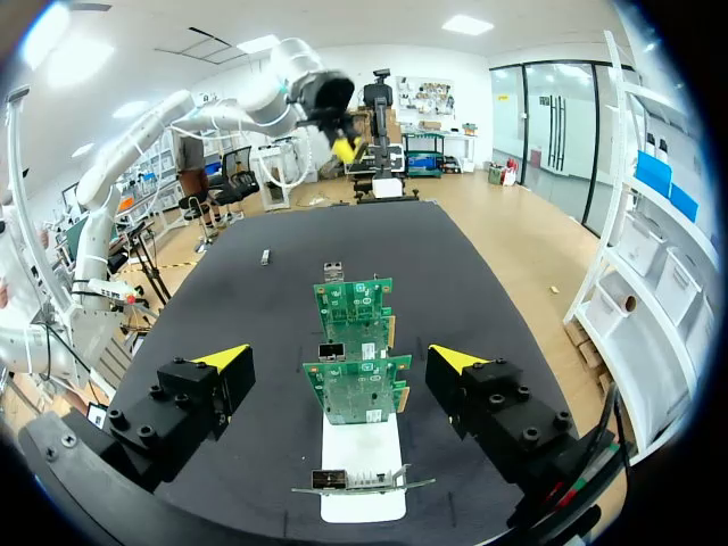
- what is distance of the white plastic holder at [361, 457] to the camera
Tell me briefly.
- Maybe 0.19 m.
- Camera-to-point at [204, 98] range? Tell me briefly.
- Around 2.85 m.
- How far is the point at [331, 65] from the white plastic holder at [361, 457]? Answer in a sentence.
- I'd say 4.24 m.
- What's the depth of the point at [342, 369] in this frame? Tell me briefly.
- Roughly 0.13 m from the viewpoint.
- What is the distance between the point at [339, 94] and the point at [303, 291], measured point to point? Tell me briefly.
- Roughly 0.35 m.
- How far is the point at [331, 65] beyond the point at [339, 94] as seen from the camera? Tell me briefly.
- Roughly 2.46 m.
